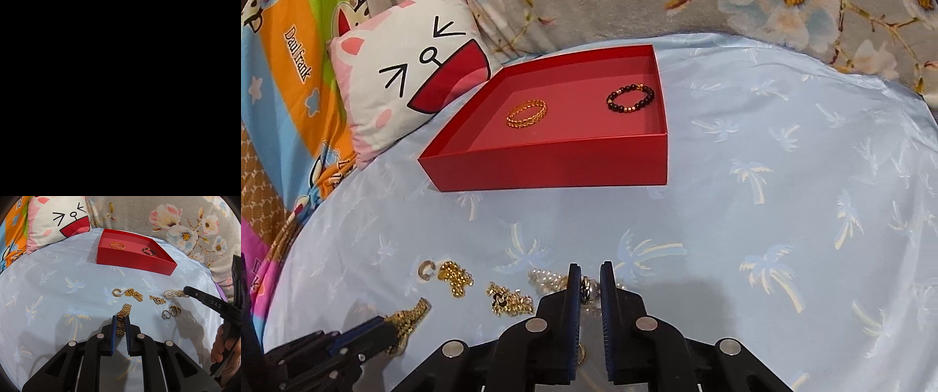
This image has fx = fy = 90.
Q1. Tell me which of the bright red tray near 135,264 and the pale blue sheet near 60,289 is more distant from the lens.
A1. the bright red tray

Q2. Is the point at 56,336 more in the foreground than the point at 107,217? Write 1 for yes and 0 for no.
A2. 1

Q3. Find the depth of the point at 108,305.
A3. 152 mm

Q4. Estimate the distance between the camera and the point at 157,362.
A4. 46 mm

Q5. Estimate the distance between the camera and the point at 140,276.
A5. 229 mm

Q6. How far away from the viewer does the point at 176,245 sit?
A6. 474 mm

